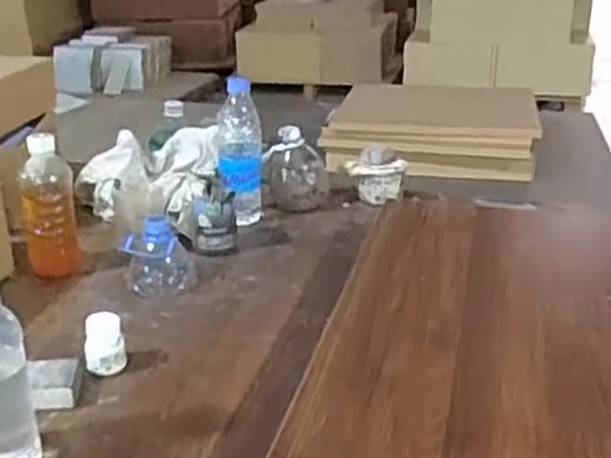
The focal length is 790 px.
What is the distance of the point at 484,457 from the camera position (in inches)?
23.11

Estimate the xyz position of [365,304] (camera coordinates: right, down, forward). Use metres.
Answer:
(0.058, 0.073, 0.758)

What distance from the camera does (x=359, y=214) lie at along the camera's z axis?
46.66 inches

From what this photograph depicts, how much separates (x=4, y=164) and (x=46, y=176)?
0.155m

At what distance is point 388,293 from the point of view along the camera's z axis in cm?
78.4

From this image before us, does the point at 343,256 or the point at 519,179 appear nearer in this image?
the point at 343,256

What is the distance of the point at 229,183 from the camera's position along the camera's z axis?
3.603ft

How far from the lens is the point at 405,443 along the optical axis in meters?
0.600

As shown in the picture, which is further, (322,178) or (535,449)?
(322,178)

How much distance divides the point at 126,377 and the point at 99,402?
0.131 feet

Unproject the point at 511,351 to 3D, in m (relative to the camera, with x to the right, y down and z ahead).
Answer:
(0.184, 0.110, 0.715)

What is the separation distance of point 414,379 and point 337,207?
541 mm

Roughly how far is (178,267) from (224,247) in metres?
0.094

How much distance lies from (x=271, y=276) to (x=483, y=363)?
1.128 ft

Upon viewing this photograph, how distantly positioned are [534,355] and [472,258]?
0.192 metres

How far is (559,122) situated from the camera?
2094 millimetres

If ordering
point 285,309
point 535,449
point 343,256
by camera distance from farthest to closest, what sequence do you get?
point 343,256 → point 285,309 → point 535,449

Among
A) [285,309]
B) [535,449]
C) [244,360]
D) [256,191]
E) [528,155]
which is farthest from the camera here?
[528,155]

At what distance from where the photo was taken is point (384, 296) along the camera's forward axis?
2.555ft

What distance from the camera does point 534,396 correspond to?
0.654 m

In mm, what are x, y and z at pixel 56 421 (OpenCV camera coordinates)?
(-228, 176, 714)

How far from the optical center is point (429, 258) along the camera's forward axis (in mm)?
868
